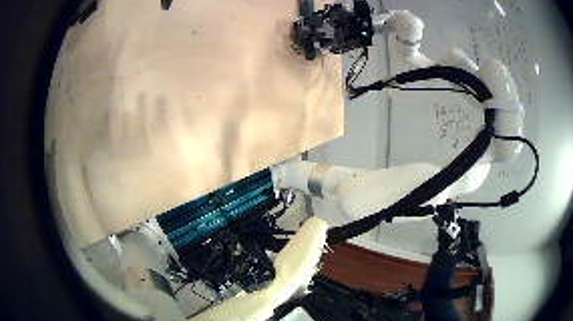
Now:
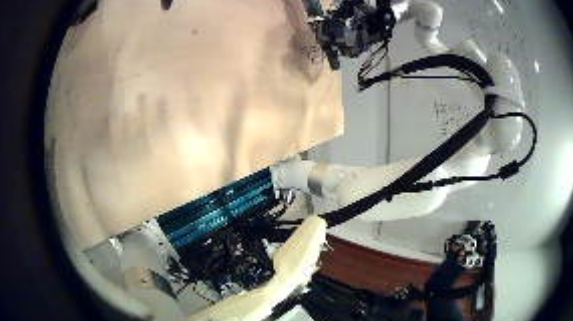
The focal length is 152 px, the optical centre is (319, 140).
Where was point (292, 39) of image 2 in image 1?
[293, 39]
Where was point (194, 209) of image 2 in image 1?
[193, 209]
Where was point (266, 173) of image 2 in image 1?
[266, 173]
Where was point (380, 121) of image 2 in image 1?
[381, 122]
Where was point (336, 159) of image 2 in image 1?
[336, 159]
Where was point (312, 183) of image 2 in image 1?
[312, 184]
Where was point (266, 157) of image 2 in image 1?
[266, 158]
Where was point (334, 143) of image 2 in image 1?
[334, 143]
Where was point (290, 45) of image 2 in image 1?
[290, 45]
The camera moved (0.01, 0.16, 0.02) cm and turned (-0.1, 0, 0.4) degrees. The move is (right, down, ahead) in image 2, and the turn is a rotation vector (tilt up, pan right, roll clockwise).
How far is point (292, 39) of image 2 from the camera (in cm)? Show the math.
In image 1: (293, 39)
Lens distortion: too large to triangulate
Depth by eye ≈ 40.4 cm
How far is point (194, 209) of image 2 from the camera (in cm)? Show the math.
In image 1: (193, 209)
Lens distortion: too large to triangulate
Depth by eye ≈ 26.7 cm
